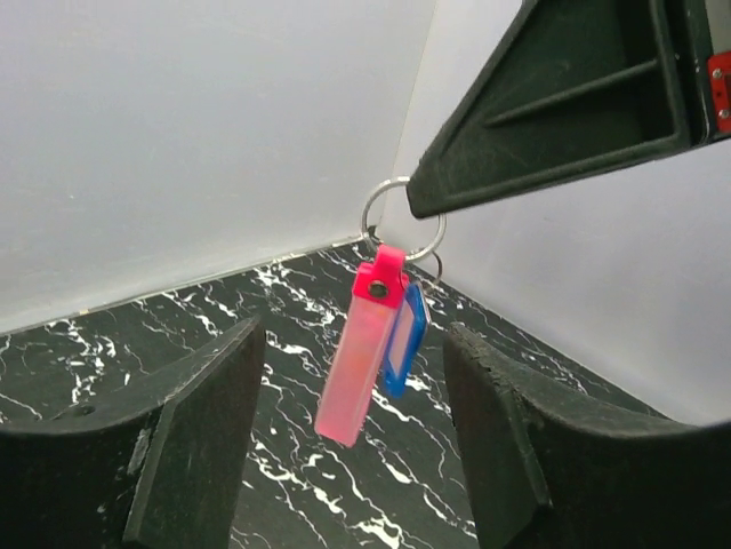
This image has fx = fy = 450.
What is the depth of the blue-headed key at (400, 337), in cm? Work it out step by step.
Real size: about 1.1 cm
Endpoints: (390, 334), (419, 344)
Apparent size = sqrt((419 - 390)^2 + (344 - 334)^2) = 31 px
Distance from the camera = focal length * real size / apparent size = 450 * 1.1 / 31 = 16.0 cm
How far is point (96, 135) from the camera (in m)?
0.466
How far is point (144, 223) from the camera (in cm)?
54.5
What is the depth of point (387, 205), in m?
0.871
